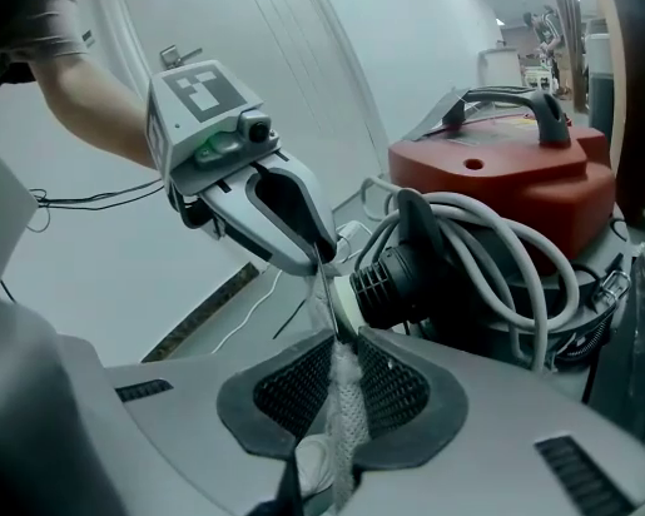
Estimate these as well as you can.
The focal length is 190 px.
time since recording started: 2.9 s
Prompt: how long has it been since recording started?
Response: it's been 2.9 seconds since recording started.

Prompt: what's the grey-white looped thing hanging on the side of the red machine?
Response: a coiled cord or cable

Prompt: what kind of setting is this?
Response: indoors, in a room with pale walls

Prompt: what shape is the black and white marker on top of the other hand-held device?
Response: roughly square

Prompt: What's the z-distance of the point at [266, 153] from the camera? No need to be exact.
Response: It's roughly 158 millimeters from the lens.

